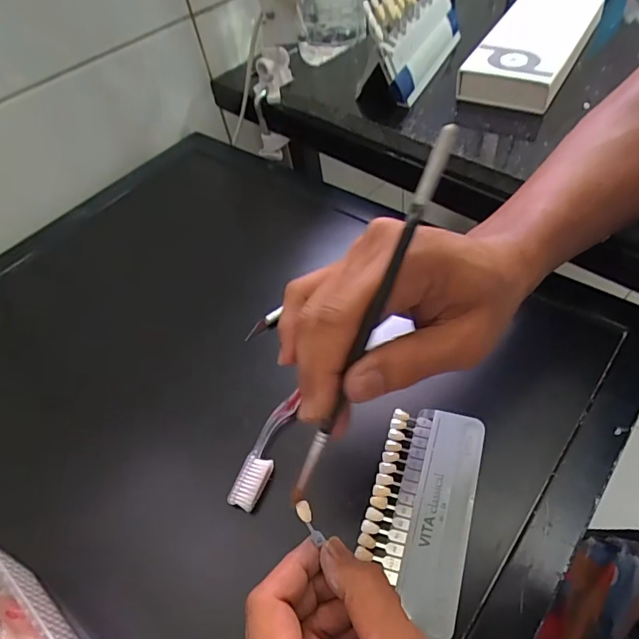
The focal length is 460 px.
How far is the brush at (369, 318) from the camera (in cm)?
21.1
